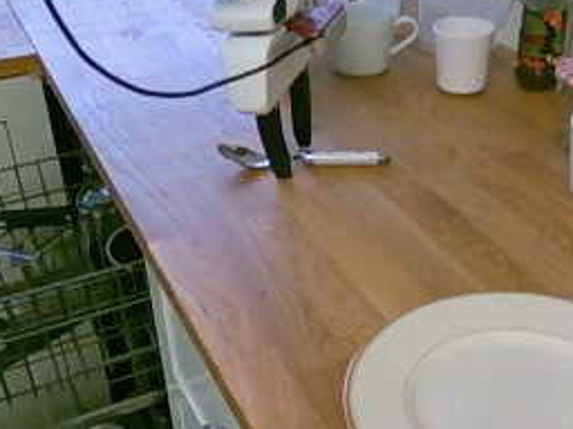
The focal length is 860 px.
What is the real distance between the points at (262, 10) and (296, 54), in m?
0.111
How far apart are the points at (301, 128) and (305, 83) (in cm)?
5.7
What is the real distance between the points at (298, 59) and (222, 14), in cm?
12.7
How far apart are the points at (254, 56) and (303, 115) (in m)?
0.179
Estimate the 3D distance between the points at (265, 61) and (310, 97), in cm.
17.0
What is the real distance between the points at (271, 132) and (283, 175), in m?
0.056
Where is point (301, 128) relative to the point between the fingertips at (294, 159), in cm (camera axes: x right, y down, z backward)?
0.6, -3.9, -2.3
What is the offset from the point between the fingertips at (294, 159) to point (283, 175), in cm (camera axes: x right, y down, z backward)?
-0.8, 2.2, 4.1
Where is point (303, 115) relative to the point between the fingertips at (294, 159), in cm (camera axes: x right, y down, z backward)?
0.9, -5.3, -1.3
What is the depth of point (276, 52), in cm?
87.0
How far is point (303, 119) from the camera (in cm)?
99.8
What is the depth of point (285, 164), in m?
0.929
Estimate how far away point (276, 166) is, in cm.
93.4
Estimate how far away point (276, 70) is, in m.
0.865
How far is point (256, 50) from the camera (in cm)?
81.8
